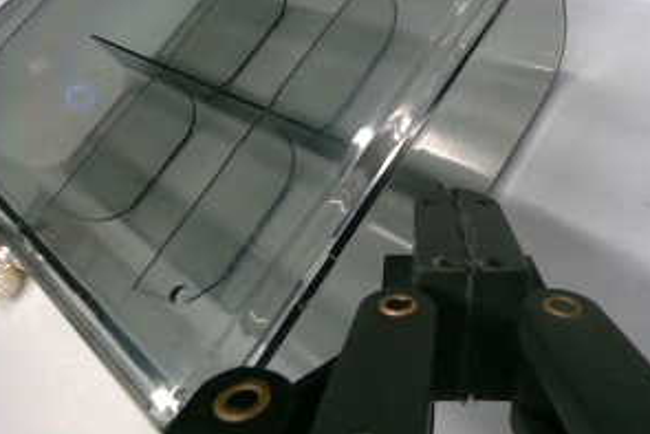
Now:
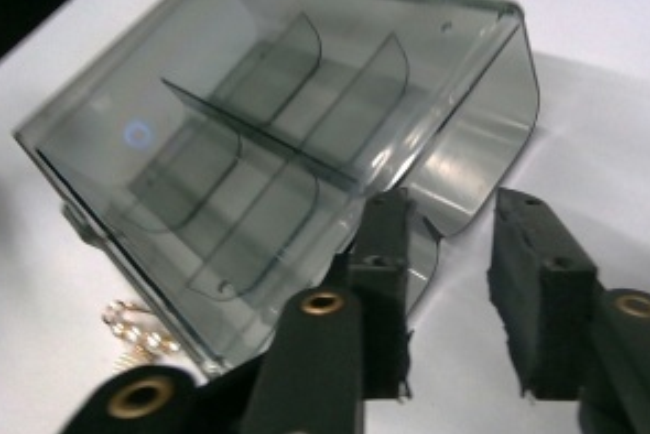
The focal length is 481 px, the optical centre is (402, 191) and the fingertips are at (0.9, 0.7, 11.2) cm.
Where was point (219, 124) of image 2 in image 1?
[167, 87]
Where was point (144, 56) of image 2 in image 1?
[65, 6]
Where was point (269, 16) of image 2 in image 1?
out of view
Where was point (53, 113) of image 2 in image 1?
out of view
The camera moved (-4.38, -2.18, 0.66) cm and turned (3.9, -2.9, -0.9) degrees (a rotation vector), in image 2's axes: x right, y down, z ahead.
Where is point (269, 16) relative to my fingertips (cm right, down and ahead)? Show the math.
Same point in image 1: out of view, so can't triangulate
Depth ~ 24.8 cm
Right of the camera = (x - centre x) * depth / focal length = (269 - 402) * 24.8 / 481 = -6.9 cm
Down from the camera = (y - centre y) * depth / focal length = (16 - 191) * 24.8 / 481 = -9.0 cm
Offset = (right, down, depth) - fingertips = (-6.9, -9.0, 24.8) - (0.9, 0.7, 11.2) = (-7.8, -9.7, 13.6) cm
If I closed now, would that point be between the fingertips? no
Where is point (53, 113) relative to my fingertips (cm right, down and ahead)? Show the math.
Same point in image 1: out of view, so can't triangulate
Depth ~ 21.6 cm
Right of the camera = (x - centre x) * depth / focal length = (53 - 402) * 21.6 / 481 = -15.7 cm
Down from the camera = (y - centre y) * depth / focal length = (113 - 191) * 21.6 / 481 = -3.5 cm
Offset = (right, down, depth) - fingertips = (-15.7, -3.5, 21.6) - (0.9, 0.7, 11.2) = (-16.6, -4.2, 10.4) cm
If I closed now, would that point be between the fingertips? no
